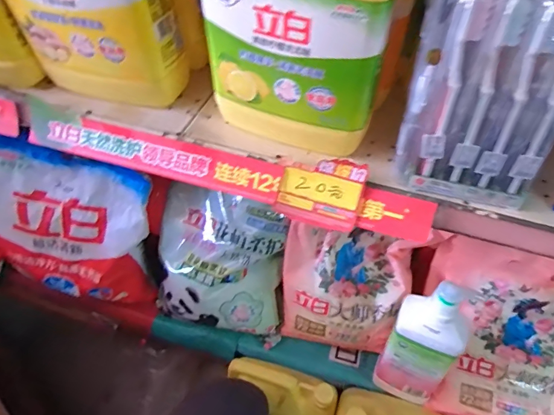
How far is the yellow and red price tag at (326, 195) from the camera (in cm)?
43.3
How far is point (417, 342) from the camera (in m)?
0.536
